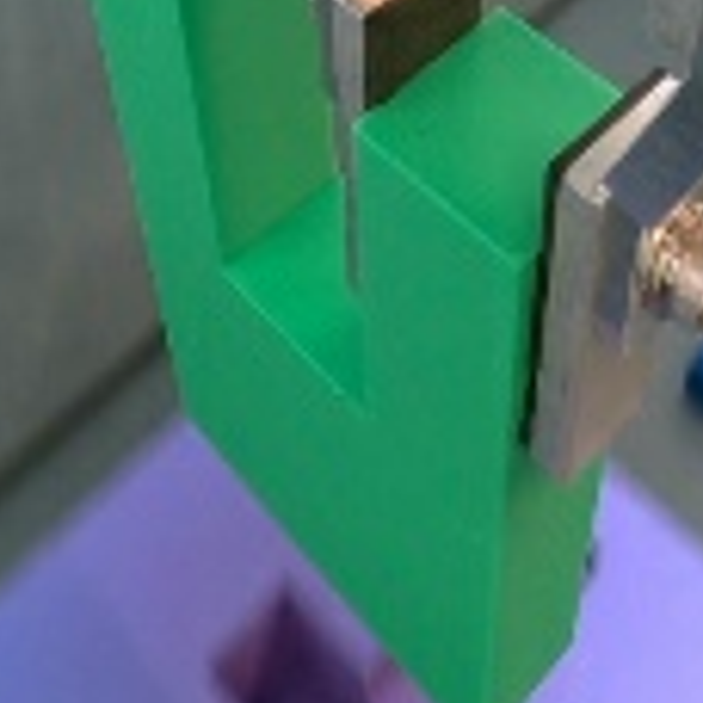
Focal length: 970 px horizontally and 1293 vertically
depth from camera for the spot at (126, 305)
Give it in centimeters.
41.9 cm.
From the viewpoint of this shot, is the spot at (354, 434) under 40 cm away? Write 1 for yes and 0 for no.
1
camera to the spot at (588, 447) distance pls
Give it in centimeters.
13.4 cm.
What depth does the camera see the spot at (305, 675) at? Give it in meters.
0.326 m.
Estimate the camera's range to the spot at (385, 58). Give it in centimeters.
13.9 cm.
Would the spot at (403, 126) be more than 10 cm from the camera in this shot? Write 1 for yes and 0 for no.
1
